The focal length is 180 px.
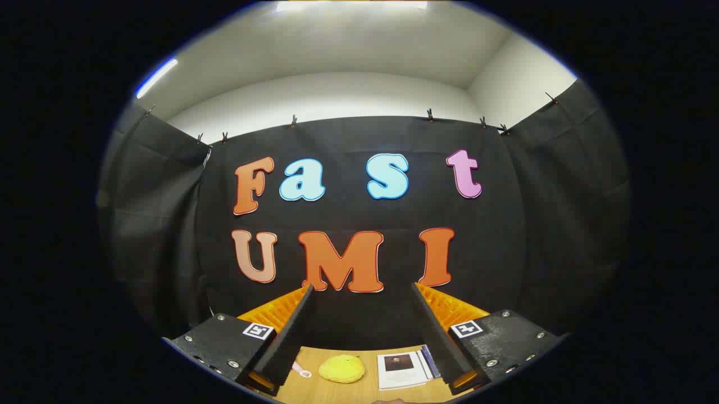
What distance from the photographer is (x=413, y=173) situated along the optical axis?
2.733ft

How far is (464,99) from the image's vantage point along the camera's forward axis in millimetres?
2112

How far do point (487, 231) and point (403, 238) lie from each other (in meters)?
0.439

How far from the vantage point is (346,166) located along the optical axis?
84.9 centimetres

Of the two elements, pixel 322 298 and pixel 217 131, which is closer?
pixel 322 298

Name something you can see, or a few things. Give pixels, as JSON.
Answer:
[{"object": "plush toy", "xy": [341, 368]}, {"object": "small white tag-like scrap", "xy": [301, 370]}]

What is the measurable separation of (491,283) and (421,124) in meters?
1.082

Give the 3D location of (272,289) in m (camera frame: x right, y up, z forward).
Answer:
(-0.458, -0.462, 0.758)

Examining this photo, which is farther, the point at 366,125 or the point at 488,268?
the point at 366,125

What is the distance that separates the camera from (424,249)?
2.469 feet

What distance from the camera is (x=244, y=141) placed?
96.1 cm

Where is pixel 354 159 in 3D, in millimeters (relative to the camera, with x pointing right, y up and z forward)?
(-49, 275, 858)

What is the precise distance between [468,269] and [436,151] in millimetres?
695

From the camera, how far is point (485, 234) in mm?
757

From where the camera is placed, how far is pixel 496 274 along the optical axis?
0.708 metres

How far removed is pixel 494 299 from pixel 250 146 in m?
1.744

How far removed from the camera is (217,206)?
0.862m
